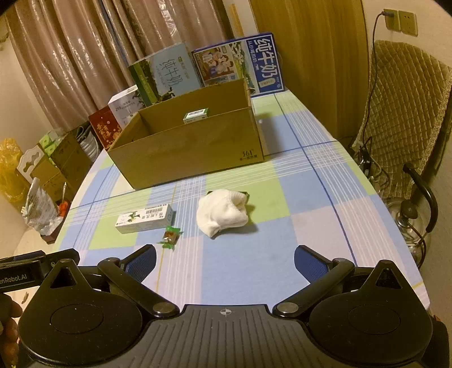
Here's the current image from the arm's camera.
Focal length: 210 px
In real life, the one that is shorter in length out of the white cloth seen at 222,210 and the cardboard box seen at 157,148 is the white cloth.
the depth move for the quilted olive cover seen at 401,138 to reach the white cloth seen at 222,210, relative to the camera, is closer
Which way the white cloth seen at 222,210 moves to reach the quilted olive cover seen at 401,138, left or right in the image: right.
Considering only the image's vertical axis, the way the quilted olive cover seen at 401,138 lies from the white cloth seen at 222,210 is up.
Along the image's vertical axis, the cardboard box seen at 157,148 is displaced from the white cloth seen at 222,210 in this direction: up.
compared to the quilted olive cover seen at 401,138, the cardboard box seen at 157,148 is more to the left in this shot.
